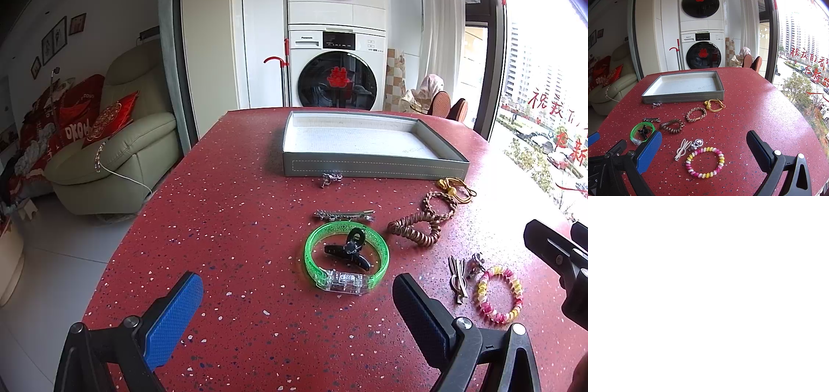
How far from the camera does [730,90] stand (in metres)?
0.385

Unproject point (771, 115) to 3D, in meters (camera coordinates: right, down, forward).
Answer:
(0.190, 0.050, 0.257)

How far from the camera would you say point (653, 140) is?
0.271 feet

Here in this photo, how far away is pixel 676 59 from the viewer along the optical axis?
134.0cm

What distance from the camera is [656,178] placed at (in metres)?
0.120

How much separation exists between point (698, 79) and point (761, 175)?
0.447 meters

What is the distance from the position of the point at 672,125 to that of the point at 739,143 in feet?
0.555

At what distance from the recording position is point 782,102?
1.007 feet

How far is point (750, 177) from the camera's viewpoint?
125 millimetres

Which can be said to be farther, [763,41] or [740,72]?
[763,41]

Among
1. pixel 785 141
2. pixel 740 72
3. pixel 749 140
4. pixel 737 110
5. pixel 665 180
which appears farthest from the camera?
pixel 740 72

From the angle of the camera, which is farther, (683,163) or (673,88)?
(673,88)

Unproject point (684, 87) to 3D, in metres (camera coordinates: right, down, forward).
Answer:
(-0.099, -0.043, 0.406)

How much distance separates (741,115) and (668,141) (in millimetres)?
200

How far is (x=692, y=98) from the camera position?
1.041 ft

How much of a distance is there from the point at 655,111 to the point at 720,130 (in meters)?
0.212

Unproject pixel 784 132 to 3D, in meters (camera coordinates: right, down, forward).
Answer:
(0.206, 0.089, 0.197)

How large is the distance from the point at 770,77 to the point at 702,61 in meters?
0.953

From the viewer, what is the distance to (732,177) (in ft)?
0.428

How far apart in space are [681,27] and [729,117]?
53.70 inches

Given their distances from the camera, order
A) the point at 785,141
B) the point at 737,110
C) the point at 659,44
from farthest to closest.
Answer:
the point at 659,44
the point at 737,110
the point at 785,141

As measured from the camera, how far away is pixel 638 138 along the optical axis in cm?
19.6

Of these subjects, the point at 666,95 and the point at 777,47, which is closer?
the point at 666,95
